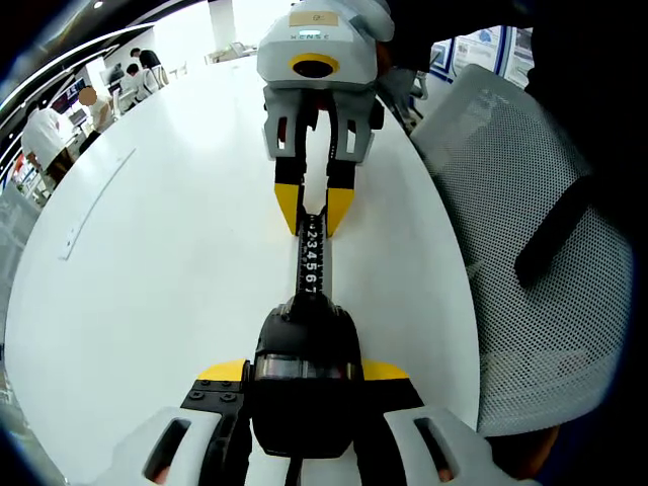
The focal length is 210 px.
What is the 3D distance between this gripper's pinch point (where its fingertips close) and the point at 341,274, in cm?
7.8

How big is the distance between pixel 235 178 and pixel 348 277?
0.602 feet

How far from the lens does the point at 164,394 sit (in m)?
0.125

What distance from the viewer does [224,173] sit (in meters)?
0.249

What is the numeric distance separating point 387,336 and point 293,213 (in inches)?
5.06

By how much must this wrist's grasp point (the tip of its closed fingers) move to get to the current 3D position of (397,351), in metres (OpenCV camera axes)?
(0.060, 0.016, 0.030)

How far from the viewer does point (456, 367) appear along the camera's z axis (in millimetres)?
133

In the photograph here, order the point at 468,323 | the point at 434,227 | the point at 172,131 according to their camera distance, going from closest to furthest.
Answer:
1. the point at 468,323
2. the point at 434,227
3. the point at 172,131

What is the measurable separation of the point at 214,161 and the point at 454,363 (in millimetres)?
372

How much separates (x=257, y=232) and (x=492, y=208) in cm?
26.1

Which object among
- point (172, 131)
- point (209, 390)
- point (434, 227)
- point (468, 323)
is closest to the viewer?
point (209, 390)

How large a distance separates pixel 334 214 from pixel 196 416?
168mm

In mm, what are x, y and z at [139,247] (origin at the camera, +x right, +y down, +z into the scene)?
(-219, -9, 201)

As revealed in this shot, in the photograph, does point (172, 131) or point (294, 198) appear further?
point (172, 131)

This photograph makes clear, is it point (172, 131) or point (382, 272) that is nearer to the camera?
point (382, 272)

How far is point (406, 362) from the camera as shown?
140mm

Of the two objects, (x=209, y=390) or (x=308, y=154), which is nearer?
(x=209, y=390)

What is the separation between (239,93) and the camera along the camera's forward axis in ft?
1.435

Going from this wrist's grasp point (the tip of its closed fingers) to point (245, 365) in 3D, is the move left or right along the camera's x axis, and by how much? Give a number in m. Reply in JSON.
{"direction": "left", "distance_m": 0.038}

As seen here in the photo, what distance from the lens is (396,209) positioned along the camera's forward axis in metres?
0.211

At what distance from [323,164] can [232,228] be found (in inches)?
5.22

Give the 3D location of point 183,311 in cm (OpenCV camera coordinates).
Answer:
(-11.9, 5.1, 16.4)

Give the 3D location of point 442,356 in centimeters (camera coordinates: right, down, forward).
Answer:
(10.5, 8.4, 13.9)

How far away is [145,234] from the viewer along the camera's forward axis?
0.687 feet

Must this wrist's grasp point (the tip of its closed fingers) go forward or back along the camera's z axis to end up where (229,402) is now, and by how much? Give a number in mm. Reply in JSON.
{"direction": "back", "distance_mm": 52}

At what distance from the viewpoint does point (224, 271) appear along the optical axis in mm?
182

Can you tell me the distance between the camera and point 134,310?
0.162m
